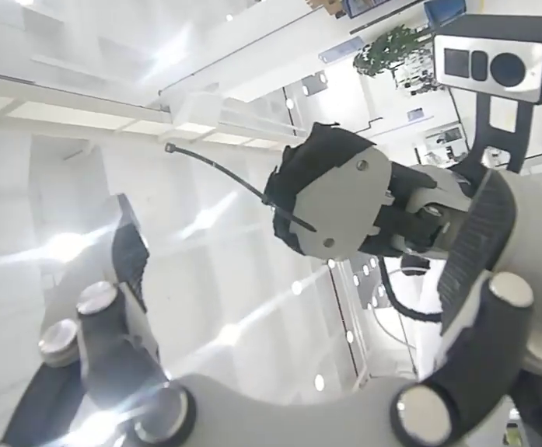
Q1. What's the distance from my viewpoint to the point at column 105, row 110? A rough figure will do. Spell it out.
A1. fourteen feet

Q2. I'd like the distance from the camera to the point at column 425, row 91. A rough figure will do. Spell it out.
A2. twenty feet

Q3. In this image, which is closer: the point at column 404, row 15 or the point at column 271, row 271?
A3. the point at column 404, row 15

Q4. So how far away from us is the point at column 174, row 187 in this picture? A rough figure will do. Spell it out.
A4. eighteen feet

Q5. what's the real distance the point at column 105, row 110 to the point at column 174, row 187
A rough figure will do. Spell it out.
A5. five feet

